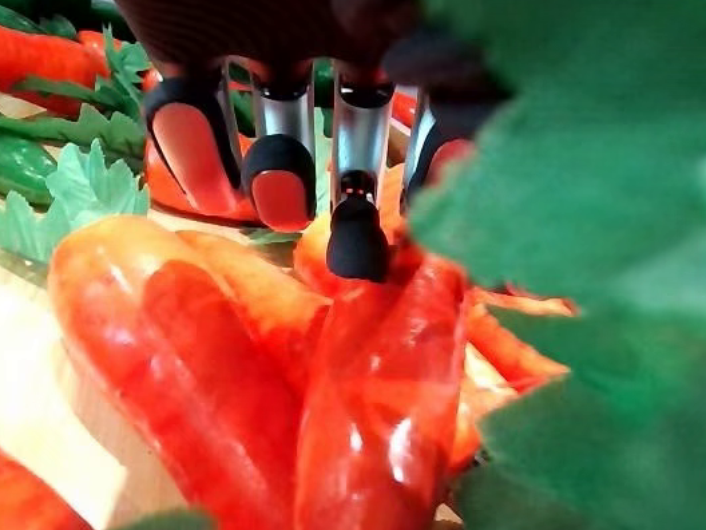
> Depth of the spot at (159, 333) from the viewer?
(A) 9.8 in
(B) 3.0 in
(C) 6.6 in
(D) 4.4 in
B
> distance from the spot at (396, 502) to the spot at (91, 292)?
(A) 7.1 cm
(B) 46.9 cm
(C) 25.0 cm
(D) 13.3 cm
A
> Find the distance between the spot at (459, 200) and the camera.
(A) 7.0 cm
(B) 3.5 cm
A
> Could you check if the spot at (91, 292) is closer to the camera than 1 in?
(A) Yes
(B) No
B
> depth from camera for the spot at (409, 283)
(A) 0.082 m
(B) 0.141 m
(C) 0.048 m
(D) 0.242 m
A
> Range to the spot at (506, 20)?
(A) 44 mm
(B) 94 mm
A
